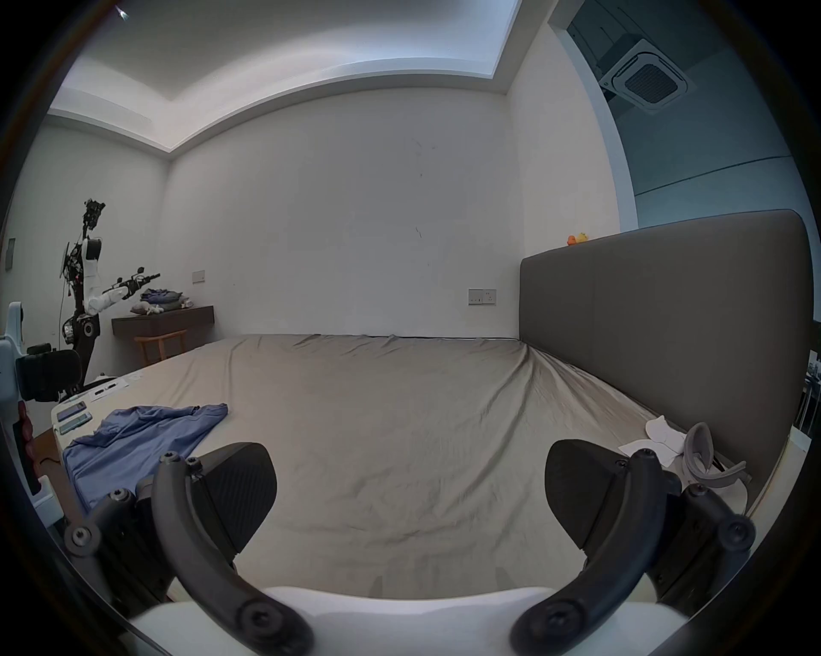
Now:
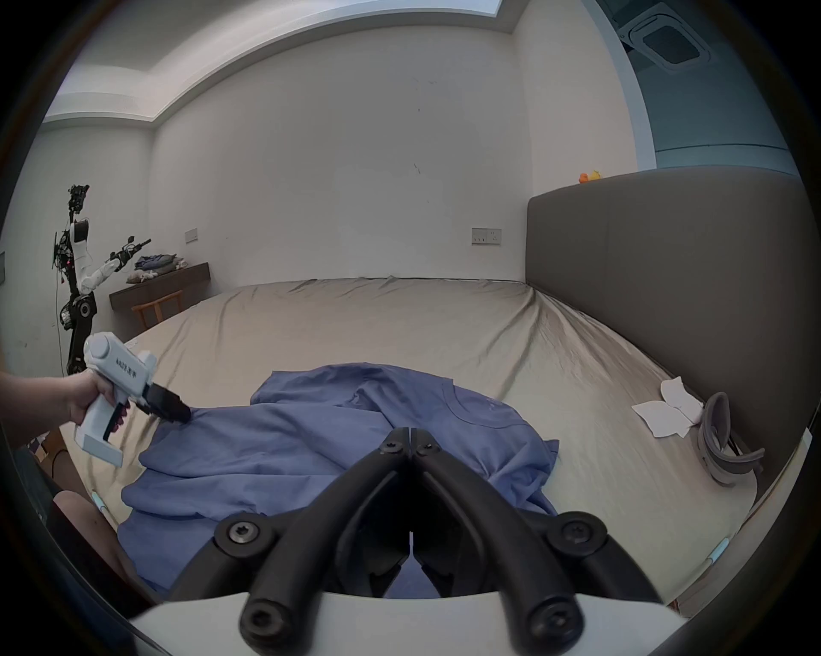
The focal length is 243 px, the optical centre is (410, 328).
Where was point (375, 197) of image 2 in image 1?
[379, 259]
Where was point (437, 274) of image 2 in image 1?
[435, 333]
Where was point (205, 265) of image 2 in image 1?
[210, 308]
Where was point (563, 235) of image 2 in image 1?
[554, 295]
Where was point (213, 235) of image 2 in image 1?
[220, 279]
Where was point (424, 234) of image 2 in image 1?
[424, 296]
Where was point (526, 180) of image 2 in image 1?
[519, 242]
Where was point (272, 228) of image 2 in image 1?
[279, 281]
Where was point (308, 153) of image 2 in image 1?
[318, 211]
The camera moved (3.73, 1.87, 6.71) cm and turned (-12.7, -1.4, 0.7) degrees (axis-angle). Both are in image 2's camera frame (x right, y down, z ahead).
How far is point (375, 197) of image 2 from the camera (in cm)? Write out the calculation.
In image 1: (379, 259)
Lens distortion: too large to triangulate
Depth ≈ 124.9 cm
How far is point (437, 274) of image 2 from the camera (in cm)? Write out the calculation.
In image 1: (435, 333)
Lens distortion: small
Corrected for the turn = (435, 333) rotated by (12.7, 1.4, -0.7) degrees = (441, 278)
Disparity in x = 441 − 437 = 4 px, too small to triangulate
Depth ≈ 140.2 cm
